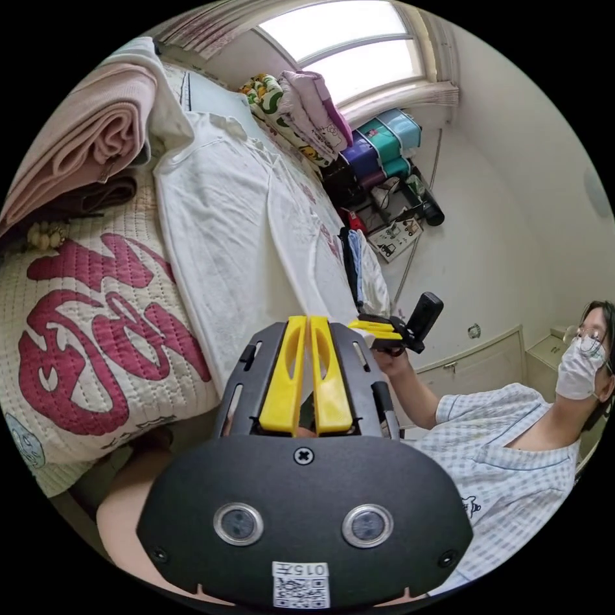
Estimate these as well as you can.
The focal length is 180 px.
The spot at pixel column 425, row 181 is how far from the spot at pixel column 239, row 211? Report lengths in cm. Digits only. 289
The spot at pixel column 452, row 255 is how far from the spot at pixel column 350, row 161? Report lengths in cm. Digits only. 188
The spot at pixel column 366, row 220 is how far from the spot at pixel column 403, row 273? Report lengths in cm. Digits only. 99
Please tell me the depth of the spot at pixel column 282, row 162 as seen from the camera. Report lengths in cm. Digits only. 72
